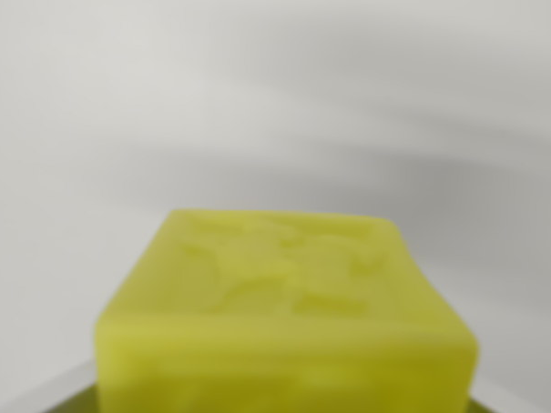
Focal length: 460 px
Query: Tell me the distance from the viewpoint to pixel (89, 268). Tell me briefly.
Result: I'd estimate 299 mm.
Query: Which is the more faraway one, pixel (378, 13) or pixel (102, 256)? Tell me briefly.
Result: Pixel (102, 256), I'd say.
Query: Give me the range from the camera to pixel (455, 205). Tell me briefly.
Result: Somewhere near 274 mm.
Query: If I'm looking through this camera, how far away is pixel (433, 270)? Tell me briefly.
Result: Looks like 284 mm.
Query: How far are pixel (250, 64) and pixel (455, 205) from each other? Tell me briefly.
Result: The distance is about 144 mm.
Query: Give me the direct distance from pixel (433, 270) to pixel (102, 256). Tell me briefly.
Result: 208 mm
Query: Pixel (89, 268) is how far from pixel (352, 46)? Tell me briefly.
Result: Somewhere around 210 mm.
